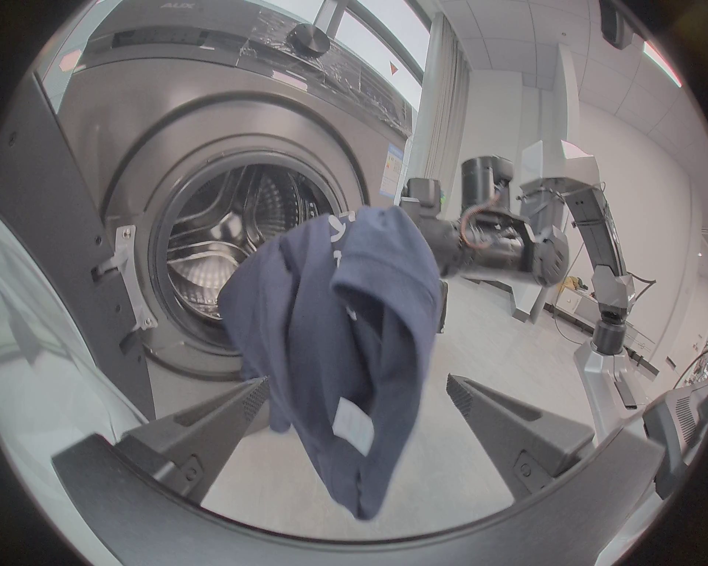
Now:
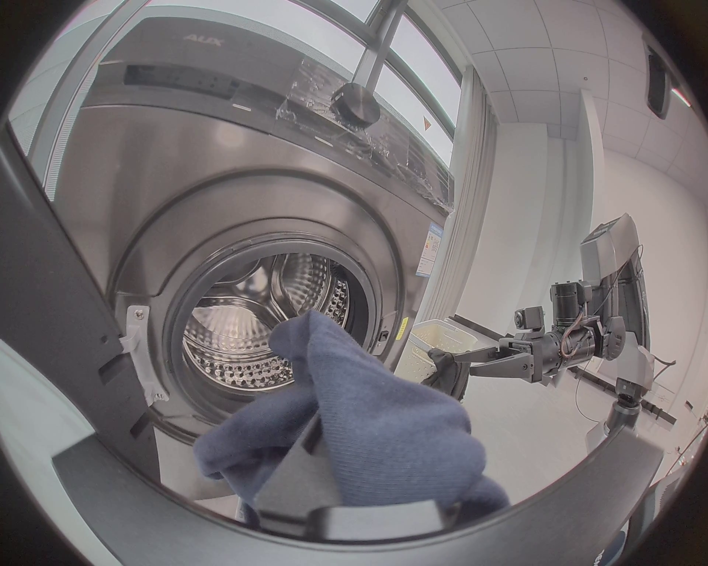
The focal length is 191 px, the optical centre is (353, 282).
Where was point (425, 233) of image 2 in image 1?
[384, 153]
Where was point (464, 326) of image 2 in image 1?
hidden
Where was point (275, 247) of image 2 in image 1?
[244, 159]
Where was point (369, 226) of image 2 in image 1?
[329, 143]
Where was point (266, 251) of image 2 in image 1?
[237, 163]
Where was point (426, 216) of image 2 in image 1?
[384, 137]
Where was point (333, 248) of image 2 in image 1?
[297, 160]
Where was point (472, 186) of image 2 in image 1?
[443, 130]
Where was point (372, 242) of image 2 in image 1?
[333, 158]
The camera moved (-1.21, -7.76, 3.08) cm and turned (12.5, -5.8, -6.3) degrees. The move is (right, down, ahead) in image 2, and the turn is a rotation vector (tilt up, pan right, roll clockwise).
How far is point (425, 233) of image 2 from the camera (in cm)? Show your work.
Same point in image 1: (384, 153)
Lens distortion: too large to triangulate
Estimated depth ≈ 34.7 cm
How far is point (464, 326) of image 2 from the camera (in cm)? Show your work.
Same point in image 1: hidden, so can't triangulate
Estimated depth ≈ 221.0 cm
